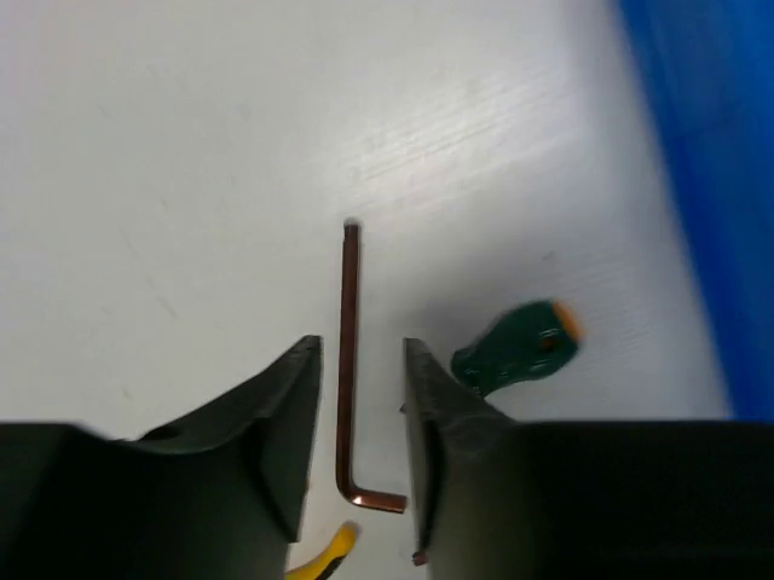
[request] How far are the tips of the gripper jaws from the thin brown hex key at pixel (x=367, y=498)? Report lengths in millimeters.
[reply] 155
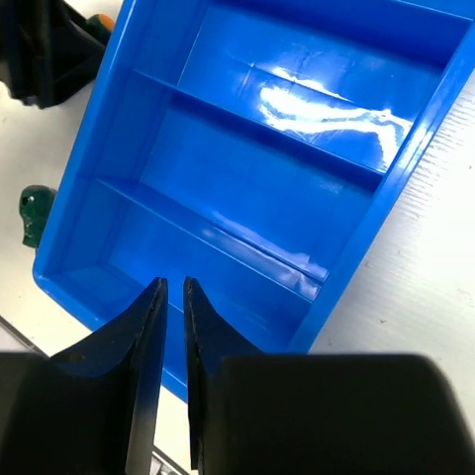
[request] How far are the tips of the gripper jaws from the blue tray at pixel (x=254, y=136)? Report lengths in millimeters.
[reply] 180
